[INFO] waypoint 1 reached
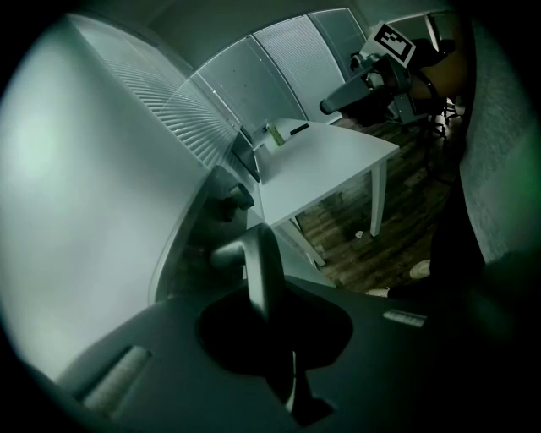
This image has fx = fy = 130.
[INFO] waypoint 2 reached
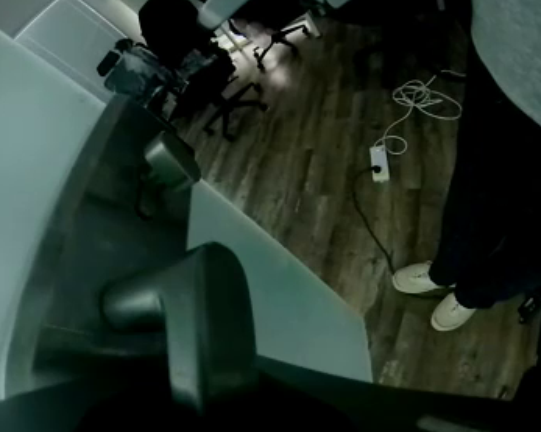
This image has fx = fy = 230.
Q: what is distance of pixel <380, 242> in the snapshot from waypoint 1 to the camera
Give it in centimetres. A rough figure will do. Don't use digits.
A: seventy-three centimetres
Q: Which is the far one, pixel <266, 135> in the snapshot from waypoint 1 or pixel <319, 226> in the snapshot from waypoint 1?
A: pixel <266, 135> in the snapshot from waypoint 1
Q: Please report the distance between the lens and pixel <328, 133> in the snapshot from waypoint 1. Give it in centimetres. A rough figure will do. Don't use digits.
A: sixty-three centimetres
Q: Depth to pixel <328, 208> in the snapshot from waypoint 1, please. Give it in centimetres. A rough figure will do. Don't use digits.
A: one hundred sixteen centimetres
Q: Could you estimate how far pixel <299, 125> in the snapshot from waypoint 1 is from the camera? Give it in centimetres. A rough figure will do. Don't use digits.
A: ninety-seven centimetres
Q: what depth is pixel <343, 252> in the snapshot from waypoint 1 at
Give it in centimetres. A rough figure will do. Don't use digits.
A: eighty-five centimetres
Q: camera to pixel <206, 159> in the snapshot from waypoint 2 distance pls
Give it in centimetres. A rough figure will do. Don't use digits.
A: one hundred ninety-five centimetres
